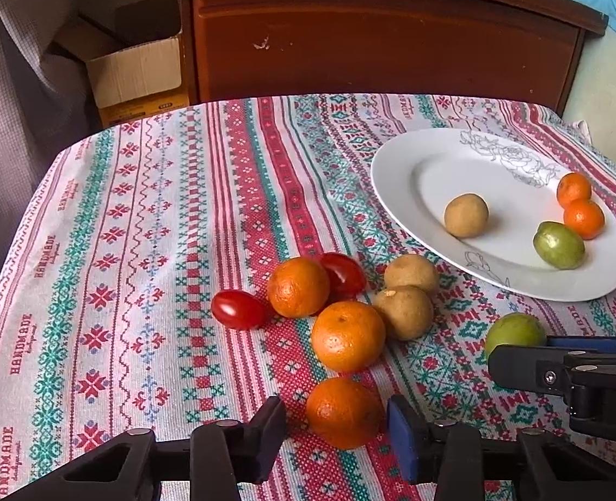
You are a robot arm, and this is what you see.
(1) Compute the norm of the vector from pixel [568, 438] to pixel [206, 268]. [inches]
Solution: 8.3
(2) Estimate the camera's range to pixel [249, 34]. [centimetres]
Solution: 34.8
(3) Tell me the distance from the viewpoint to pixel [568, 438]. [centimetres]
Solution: 14.8
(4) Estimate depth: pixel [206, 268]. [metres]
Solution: 0.227
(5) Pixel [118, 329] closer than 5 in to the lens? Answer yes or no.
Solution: no
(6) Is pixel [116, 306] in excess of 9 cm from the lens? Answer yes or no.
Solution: yes
